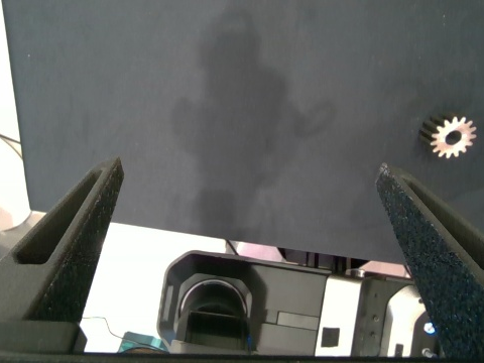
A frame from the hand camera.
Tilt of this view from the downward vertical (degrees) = 24
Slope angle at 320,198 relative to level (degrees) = 0
